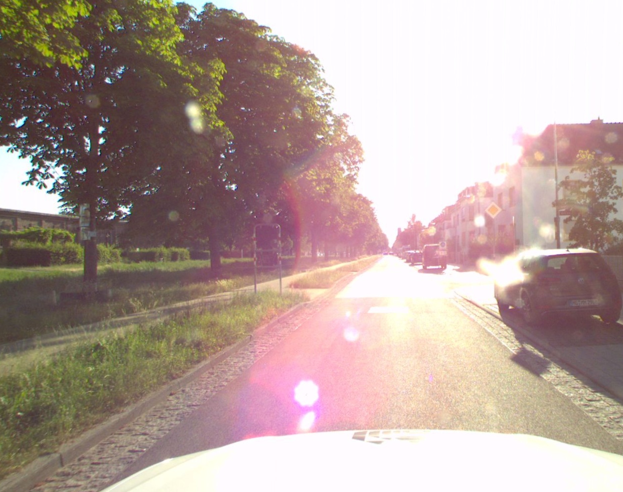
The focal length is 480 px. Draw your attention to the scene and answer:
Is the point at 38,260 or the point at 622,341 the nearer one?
the point at 622,341

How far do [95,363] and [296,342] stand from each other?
116 inches

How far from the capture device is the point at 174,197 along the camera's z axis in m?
20.4

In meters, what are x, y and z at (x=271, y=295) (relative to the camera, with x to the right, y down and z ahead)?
(-0.99, 1.38, 13.91)

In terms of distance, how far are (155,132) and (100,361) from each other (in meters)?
10.1

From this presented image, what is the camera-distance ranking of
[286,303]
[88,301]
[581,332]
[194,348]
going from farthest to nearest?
1. [88,301]
2. [286,303]
3. [581,332]
4. [194,348]

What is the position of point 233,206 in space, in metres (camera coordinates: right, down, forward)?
(-3.78, -2.01, 25.91)

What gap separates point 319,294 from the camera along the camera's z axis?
17.6m

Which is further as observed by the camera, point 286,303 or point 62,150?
point 62,150

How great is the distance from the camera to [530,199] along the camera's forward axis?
33667mm

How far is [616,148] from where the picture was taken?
112ft

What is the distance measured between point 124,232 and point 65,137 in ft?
32.3

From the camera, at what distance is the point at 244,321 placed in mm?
9263

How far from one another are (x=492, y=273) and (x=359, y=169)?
35.5 feet

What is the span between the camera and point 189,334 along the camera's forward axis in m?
8.13

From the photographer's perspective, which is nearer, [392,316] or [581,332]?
[581,332]

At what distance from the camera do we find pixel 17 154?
16128mm

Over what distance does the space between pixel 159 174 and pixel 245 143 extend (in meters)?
3.84

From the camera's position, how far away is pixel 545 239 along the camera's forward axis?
110ft

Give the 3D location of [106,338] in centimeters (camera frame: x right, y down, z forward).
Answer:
(-286, 132, 752)

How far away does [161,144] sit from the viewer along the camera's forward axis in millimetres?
18662

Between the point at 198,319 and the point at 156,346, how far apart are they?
2066mm

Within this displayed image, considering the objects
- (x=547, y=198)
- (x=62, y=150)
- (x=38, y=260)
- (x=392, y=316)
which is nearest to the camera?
(x=392, y=316)
